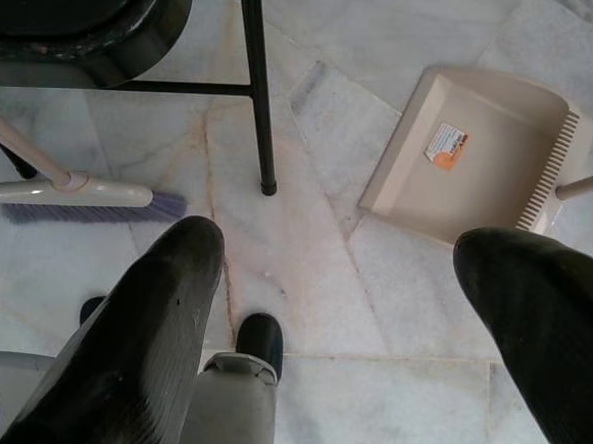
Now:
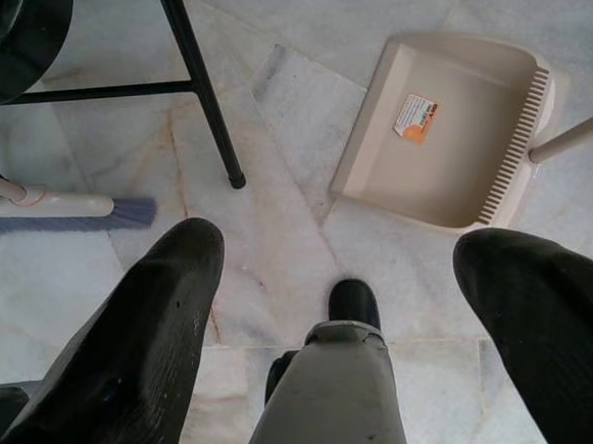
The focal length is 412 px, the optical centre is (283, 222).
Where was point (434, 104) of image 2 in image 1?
[464, 135]
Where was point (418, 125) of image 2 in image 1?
[449, 152]
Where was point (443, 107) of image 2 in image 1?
[473, 139]
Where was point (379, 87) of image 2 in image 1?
[414, 112]
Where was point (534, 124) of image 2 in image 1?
[563, 163]
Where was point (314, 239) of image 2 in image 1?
[339, 252]
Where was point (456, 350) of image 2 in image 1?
[467, 371]
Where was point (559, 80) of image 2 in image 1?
[585, 125]
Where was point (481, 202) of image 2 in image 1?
hidden
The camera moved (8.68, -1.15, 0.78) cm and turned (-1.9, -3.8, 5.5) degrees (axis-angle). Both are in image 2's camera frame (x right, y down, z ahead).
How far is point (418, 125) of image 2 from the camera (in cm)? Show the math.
In image 1: (449, 152)
Lens distortion: small
Without the rotation = (449, 152) rotated by (1.9, 3.8, -5.5) degrees = (474, 118)
Disparity in x = 474 - 418 = 56 px
Pixels from centre = 474 - 283 = 191 px
Depth = (focal length * move right - pixels from centre * move ahead) / disparity = (412 * 8.68 - 191 * 0.78) / 56 = (3576.16 - 148.98) / 56 = 3427.18 / 56 = 61.2 cm
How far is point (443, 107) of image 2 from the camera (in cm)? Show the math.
In image 1: (473, 139)
Lens distortion: small
Without the rotation = (473, 139) rotated by (1.9, 3.8, -5.5) degrees = (499, 102)
Disparity in x = 499 - 443 = 56 px
Pixels from centre = 499 - 283 = 216 px
Depth = (focal length * move right - pixels from centre * move ahead) / disparity = (412 * 8.68 - 216 * 0.78) / 56 = (3576.16 - 168.48) / 56 = 3407.68 / 56 = 60.9 cm
